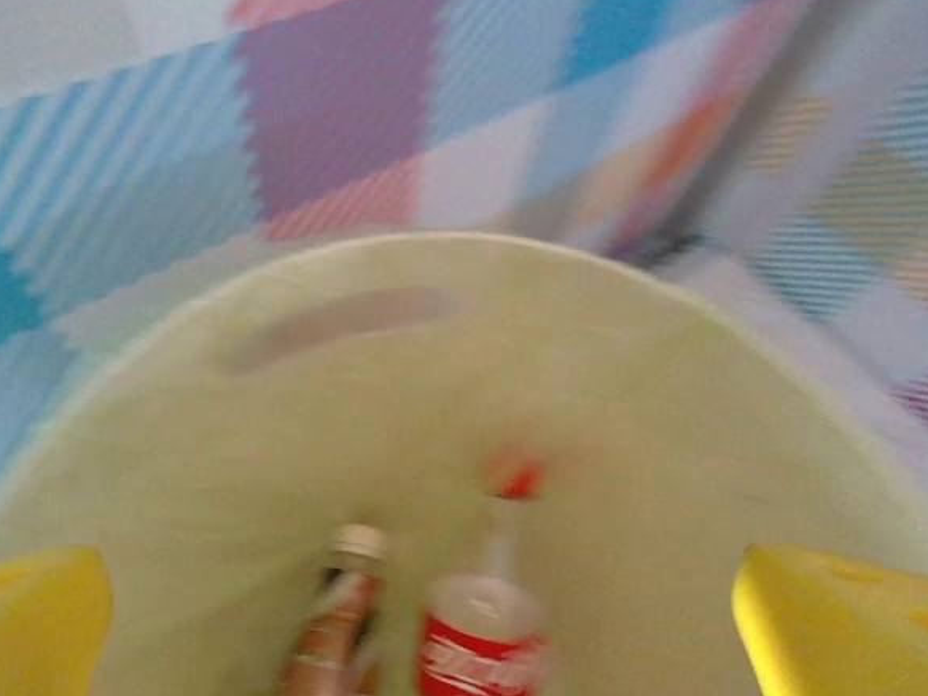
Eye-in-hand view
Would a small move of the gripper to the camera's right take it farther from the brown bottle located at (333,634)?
Yes
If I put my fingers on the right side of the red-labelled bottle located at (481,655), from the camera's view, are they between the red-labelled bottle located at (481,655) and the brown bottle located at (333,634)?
No
